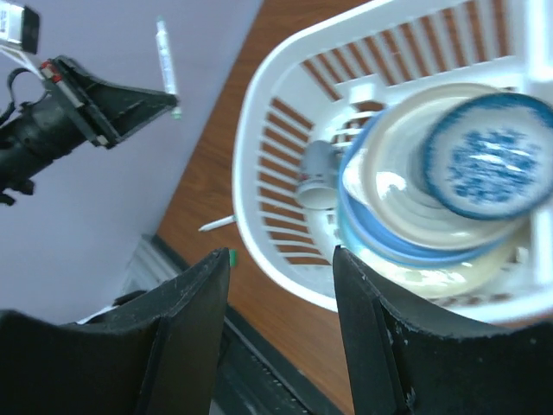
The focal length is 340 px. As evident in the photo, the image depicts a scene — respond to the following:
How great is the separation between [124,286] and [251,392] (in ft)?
1.52

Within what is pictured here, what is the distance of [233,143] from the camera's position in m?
0.71

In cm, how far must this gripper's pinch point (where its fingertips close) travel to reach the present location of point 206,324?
5.3

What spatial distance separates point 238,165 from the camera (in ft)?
1.43

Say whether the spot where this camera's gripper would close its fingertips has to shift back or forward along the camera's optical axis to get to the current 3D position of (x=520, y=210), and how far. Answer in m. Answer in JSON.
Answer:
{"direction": "forward", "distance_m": 0.138}

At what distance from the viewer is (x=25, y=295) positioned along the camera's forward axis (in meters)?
0.70

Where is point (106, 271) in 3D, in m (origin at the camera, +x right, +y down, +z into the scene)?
(-0.421, 0.139, 0.804)

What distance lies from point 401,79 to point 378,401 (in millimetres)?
462

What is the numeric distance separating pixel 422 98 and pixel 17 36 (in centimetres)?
42.4

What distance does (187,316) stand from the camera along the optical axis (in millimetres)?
85

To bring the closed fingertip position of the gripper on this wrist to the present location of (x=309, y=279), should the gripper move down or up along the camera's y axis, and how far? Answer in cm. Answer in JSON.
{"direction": "down", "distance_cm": 5.5}

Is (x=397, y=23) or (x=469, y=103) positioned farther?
(x=397, y=23)

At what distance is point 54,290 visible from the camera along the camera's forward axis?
73.7 centimetres

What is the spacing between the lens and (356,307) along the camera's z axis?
10.3 centimetres

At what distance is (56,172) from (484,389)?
2.526 ft

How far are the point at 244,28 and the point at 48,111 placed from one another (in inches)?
21.88

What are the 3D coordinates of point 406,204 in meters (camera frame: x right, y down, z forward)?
(0.141, -0.010, 0.389)

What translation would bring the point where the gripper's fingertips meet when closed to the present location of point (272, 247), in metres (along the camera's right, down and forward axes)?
(-0.011, 0.024, 0.258)

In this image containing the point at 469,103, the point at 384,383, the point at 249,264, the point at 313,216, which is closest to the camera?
the point at 384,383

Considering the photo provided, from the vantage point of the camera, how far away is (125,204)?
2.530 ft

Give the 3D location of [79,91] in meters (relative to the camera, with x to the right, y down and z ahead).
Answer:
(-0.212, -0.126, 0.350)

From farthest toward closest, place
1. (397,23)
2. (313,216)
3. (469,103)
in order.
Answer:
(313,216)
(397,23)
(469,103)

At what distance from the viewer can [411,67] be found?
43.1 centimetres

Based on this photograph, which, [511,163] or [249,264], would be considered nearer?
[511,163]

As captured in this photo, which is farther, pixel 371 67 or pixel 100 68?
pixel 100 68

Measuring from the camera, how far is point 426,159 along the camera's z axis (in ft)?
1.10

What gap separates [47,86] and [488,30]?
18.18 inches
